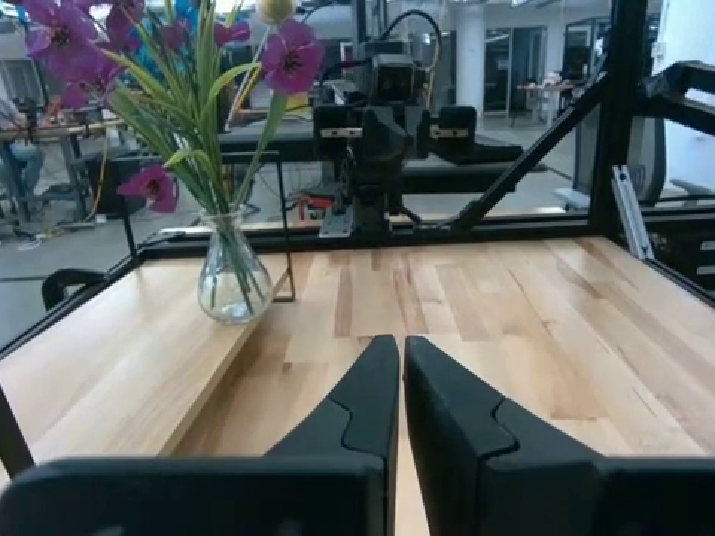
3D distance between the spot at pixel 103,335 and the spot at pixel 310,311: 9.5 inches
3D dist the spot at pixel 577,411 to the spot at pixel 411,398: 15.1 inches
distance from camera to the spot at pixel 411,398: 3.6 inches
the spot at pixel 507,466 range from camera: 2.1 inches
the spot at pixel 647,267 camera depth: 26.9 inches
